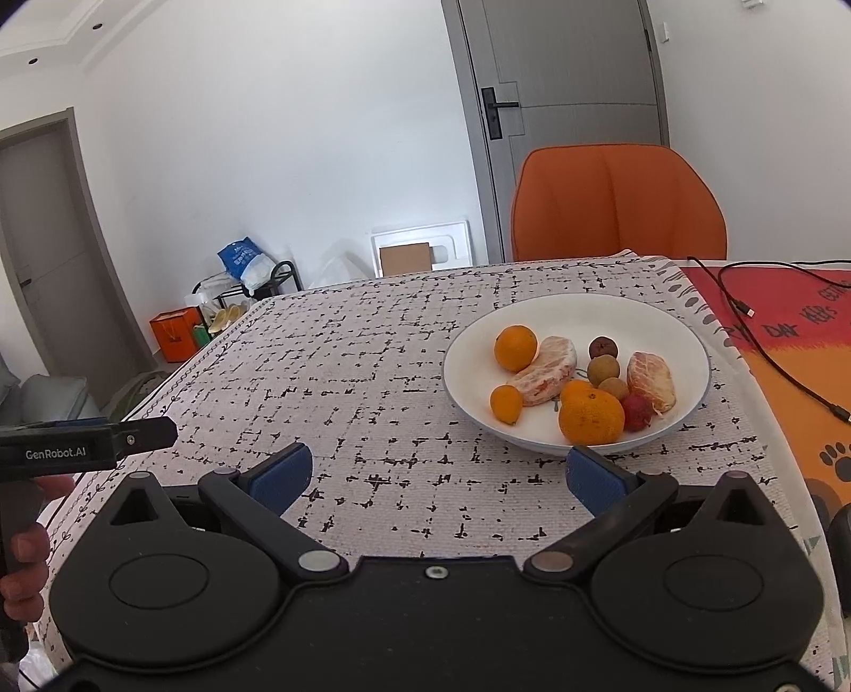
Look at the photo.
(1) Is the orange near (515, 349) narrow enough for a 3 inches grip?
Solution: yes
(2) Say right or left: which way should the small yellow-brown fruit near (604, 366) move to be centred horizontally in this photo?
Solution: left
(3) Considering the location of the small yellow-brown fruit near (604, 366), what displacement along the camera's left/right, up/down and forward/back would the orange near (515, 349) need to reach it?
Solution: 2.4 inches right, then 0.5 inches down, then 1.5 inches back
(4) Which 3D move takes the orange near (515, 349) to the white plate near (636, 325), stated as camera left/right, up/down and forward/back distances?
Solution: 4.4 inches right, then 0.8 inches up, then 0.1 inches forward
